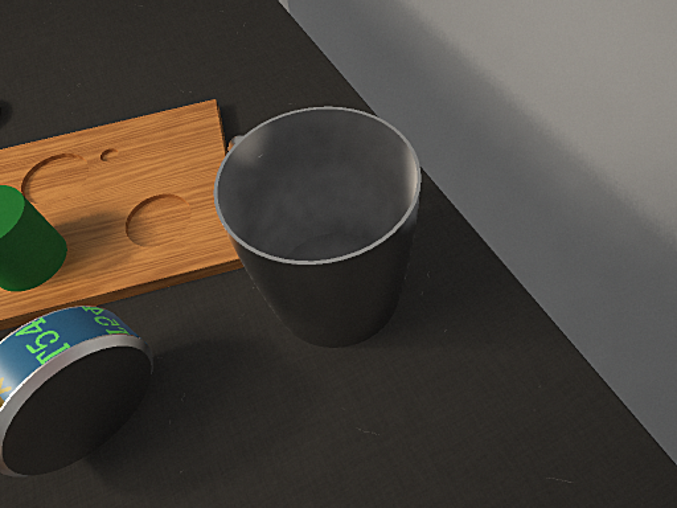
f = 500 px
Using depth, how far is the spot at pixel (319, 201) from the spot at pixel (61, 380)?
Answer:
Approx. 17 centimeters.
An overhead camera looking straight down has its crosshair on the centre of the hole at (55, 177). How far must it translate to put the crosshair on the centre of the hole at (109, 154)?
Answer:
Approx. 4 centimeters.
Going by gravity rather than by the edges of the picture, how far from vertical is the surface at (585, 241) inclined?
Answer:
Approx. 0 degrees.
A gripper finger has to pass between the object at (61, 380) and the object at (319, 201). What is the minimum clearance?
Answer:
Approx. 7 centimeters.
